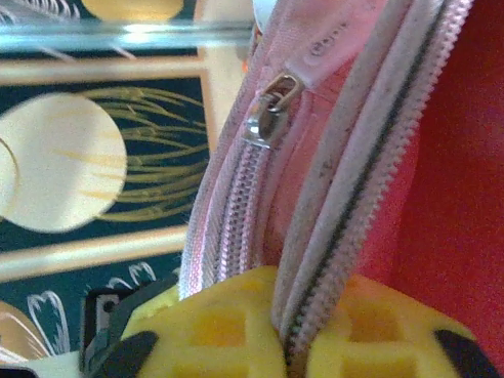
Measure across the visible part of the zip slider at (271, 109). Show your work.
Actual span ≈ 1.9 cm
Edge pixels: (255, 144), (289, 72)
Span in pixels = √((289 − 255)² + (144 − 72)²) = 80 px
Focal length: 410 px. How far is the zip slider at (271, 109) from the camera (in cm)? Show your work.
Depth = focal length × actual span / span in pixels = 410 × 1.9 / 80 = 9.7 cm
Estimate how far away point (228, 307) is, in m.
0.072
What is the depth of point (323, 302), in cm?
6.6
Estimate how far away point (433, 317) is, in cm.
6.6
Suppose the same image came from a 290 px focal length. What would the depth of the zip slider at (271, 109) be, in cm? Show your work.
Depth = focal length × actual span / span in pixels = 290 × 1.9 / 80 = 6.9 cm
